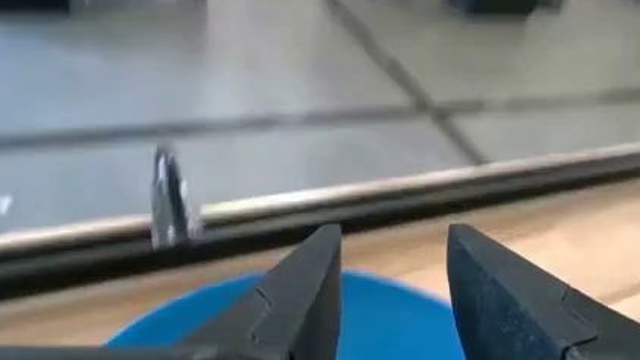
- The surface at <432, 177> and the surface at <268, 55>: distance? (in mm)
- It comes to 2138 mm.
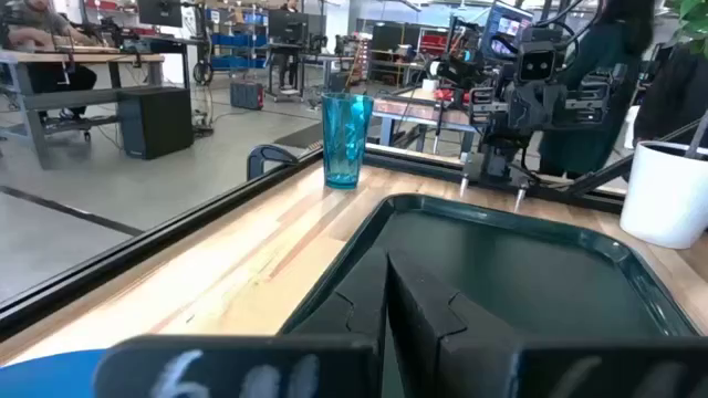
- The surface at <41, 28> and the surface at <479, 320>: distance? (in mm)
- It comes to 4143 mm.
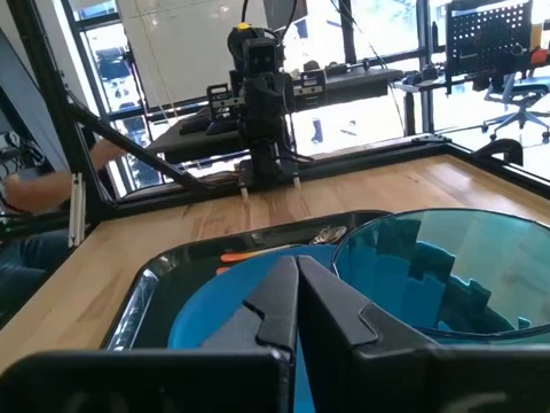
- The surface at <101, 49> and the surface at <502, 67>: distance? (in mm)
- It comes to 3207 mm.
